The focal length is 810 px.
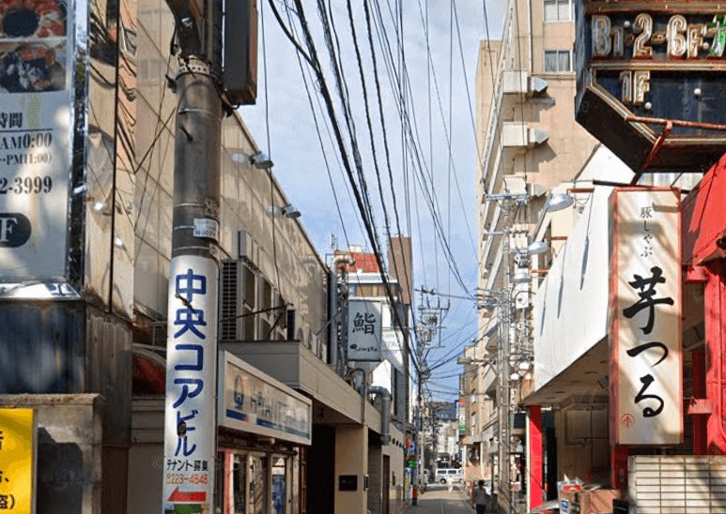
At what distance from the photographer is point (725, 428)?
10.1 meters

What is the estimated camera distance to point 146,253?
11.6 metres

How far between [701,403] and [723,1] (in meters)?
5.65

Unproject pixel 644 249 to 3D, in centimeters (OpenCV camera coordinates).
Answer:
(396, -11, 1093)

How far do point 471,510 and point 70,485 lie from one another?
3994 cm

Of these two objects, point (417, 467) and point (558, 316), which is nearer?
point (558, 316)

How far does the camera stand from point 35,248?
6971 millimetres

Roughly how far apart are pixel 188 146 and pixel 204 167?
6.8 inches

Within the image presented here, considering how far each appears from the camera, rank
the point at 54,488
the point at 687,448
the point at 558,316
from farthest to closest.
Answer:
the point at 558,316, the point at 687,448, the point at 54,488

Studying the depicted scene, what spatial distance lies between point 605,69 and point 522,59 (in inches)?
1437

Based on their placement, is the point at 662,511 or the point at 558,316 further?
the point at 558,316

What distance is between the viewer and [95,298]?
7.00 m

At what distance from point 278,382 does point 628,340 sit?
5.00 meters

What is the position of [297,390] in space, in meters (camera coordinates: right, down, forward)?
(-1.10, 2.43, 14.52)

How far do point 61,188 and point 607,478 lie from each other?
20.1 m

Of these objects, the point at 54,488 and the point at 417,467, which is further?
the point at 417,467

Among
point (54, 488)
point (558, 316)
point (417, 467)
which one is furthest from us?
point (417, 467)

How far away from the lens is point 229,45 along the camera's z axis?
265 inches

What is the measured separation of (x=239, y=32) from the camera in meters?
6.72

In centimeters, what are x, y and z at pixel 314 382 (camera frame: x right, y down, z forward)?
(-88, 251, 1593)

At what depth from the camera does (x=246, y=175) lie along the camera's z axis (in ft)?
56.5

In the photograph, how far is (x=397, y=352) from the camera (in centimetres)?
4387

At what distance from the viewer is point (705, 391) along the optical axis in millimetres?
11237
